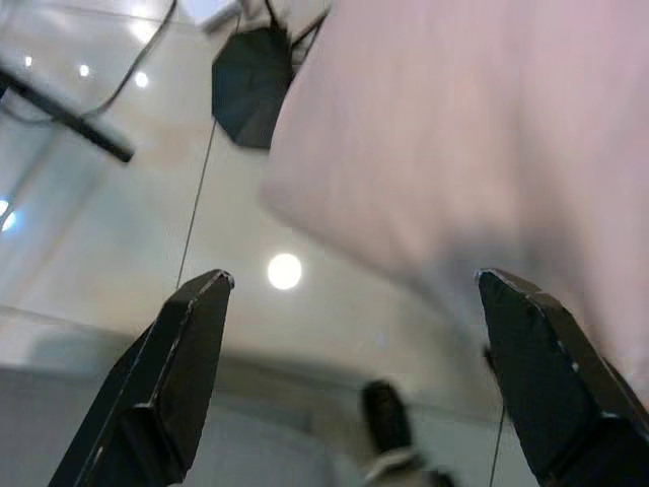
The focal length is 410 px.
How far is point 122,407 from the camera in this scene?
0.218 ft

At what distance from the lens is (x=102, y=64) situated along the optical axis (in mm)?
890

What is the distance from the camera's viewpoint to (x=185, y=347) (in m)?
0.079

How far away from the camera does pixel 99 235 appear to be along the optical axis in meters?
0.834

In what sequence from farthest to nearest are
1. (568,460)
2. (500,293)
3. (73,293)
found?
(73,293)
(500,293)
(568,460)

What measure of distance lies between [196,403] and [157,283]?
0.783 metres

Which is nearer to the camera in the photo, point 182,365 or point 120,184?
point 182,365

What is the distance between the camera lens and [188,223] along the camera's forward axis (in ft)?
2.662

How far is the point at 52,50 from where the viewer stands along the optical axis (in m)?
0.895

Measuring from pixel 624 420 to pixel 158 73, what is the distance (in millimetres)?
984

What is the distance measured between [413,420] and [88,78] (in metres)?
0.945

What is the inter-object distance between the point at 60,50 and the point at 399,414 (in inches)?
39.84

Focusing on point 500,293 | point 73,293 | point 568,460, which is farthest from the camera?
point 73,293

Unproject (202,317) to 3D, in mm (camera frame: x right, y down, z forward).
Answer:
(-27, 16, 88)

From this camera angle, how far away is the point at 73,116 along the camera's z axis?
71.3 centimetres

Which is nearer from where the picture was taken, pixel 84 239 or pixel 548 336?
pixel 548 336

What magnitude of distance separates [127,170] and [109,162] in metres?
0.047

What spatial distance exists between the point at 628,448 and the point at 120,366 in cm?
8.7

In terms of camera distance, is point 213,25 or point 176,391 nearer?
point 176,391

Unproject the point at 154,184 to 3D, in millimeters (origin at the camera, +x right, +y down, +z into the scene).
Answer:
(-354, -119, 844)

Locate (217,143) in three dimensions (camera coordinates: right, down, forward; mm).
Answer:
(-223, -200, 837)

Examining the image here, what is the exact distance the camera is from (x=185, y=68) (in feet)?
2.849

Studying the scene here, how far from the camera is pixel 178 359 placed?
3.00 inches
